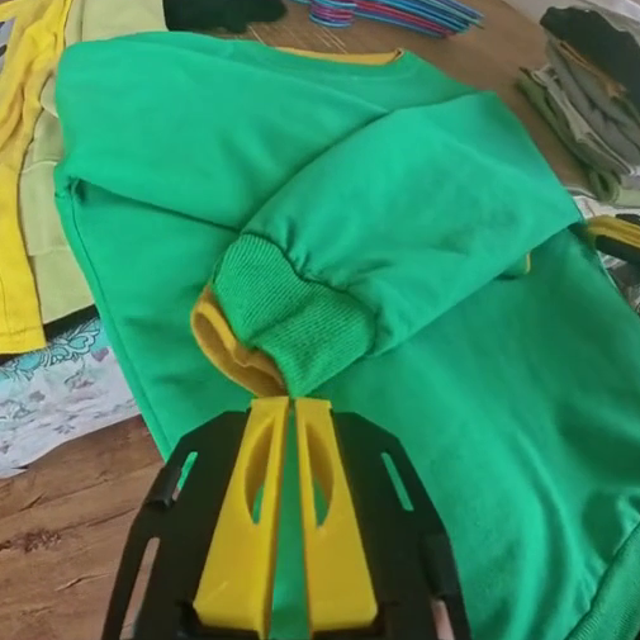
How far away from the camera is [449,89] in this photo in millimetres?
441

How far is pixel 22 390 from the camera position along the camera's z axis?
253mm

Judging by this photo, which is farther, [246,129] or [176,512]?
[246,129]

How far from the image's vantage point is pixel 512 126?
0.443 meters

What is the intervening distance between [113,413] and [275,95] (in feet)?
1.451

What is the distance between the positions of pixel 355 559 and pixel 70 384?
339 mm

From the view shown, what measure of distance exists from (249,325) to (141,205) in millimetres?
107

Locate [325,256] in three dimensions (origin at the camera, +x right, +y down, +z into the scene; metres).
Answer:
(0.004, -0.042, 0.239)

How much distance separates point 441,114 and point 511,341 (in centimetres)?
27.3

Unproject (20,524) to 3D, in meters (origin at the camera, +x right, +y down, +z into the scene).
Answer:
(-0.693, 0.429, 0.543)

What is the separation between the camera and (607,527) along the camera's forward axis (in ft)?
0.666

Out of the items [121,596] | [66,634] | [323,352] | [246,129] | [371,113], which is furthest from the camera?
[66,634]

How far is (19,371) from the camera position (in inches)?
9.01

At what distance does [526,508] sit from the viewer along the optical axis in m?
0.190

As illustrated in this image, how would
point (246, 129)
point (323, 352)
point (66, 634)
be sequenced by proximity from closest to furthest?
point (323, 352), point (246, 129), point (66, 634)

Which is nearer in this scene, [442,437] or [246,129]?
[442,437]

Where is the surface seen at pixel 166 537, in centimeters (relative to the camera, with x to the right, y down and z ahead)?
(-3.3, 4.6, 6.3)

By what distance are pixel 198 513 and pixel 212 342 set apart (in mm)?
146

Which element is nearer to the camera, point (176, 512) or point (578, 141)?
point (176, 512)

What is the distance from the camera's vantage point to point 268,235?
22.8cm

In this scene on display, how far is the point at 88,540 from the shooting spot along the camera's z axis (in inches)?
22.45

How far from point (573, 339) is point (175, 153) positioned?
0.390 m

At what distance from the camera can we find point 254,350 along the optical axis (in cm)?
20.6
